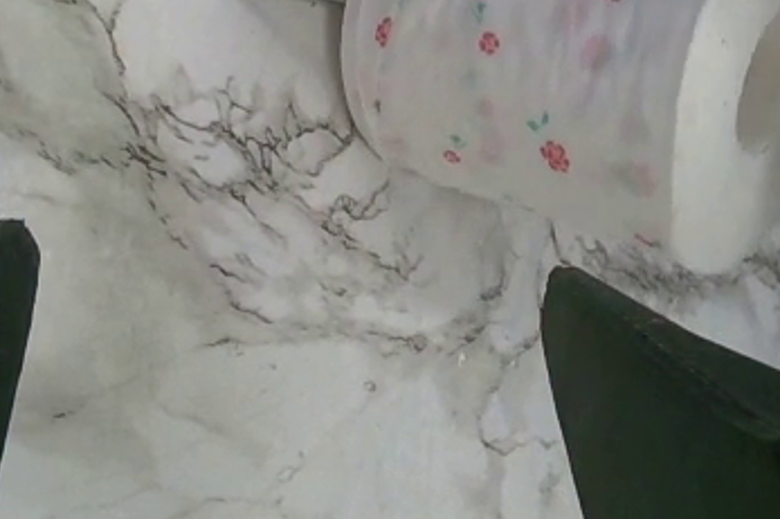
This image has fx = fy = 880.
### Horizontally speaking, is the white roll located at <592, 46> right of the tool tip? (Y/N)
Y

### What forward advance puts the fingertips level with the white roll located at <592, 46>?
8.1 centimetres

